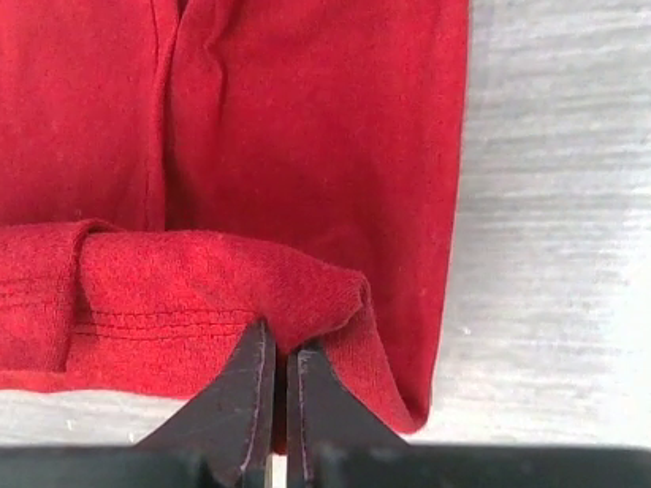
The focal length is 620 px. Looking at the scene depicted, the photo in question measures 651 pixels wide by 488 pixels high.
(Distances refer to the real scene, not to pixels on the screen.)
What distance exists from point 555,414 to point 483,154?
97 mm

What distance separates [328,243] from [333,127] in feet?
0.137

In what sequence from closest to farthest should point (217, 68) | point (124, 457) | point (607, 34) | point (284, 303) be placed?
1. point (124, 457)
2. point (284, 303)
3. point (607, 34)
4. point (217, 68)

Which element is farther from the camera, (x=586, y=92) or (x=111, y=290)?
(x=586, y=92)

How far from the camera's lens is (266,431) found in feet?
0.289

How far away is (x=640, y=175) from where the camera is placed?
0.209 m

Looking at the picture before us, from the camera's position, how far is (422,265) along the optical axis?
0.716 feet

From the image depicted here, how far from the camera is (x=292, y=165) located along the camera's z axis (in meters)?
0.232

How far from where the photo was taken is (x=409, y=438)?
241 mm

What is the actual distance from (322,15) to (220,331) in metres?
0.126

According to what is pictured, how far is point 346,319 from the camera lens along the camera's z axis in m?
0.136

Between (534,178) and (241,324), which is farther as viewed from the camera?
(534,178)

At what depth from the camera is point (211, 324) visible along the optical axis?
14.8cm

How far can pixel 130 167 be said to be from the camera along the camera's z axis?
0.798ft

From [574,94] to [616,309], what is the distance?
74 millimetres

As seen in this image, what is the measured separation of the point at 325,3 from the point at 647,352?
163mm

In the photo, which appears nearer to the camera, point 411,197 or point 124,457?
point 124,457

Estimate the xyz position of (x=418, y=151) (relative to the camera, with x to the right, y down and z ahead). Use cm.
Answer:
(3.2, -3.2, 21.6)

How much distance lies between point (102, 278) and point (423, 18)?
0.445 ft

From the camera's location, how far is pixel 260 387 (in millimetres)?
102

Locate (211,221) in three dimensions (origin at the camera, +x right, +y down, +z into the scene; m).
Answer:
(-0.045, -0.009, 0.241)

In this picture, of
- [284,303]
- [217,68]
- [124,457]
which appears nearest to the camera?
[124,457]

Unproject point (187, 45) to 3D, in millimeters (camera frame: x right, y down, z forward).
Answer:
(-51, -74, 230)
